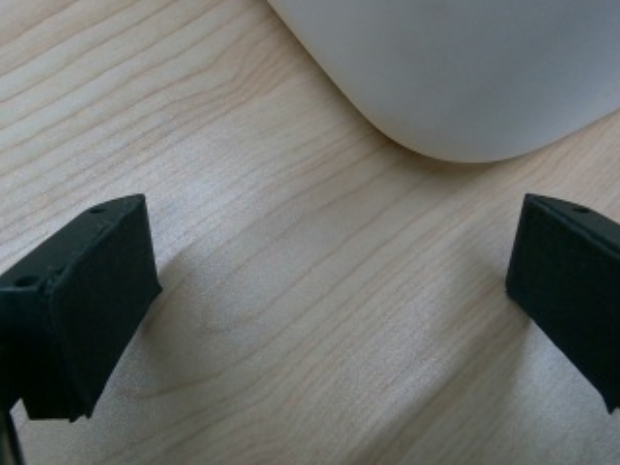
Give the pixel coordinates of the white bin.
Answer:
[495, 66]

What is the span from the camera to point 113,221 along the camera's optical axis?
0.079m

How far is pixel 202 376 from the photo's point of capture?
4.71 inches

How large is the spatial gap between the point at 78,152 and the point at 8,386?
0.094m

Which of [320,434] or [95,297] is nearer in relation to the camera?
[95,297]

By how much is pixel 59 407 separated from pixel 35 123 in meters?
0.107

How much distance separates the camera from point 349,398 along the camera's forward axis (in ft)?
0.398

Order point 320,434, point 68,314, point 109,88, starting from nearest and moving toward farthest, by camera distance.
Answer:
point 68,314 → point 320,434 → point 109,88

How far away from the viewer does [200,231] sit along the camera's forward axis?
0.434ft

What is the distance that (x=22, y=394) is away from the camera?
0.064 metres

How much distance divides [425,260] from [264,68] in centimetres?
8.8

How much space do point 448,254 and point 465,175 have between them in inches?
1.18

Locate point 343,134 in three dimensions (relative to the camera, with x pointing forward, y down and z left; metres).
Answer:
(0.146, -0.034, -0.012)

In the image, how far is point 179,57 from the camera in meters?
0.148

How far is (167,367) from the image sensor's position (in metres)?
0.120

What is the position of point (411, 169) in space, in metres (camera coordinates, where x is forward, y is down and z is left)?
(0.145, -0.022, -0.035)

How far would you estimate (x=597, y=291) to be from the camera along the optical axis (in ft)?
0.262

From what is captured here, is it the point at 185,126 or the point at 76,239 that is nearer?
the point at 76,239
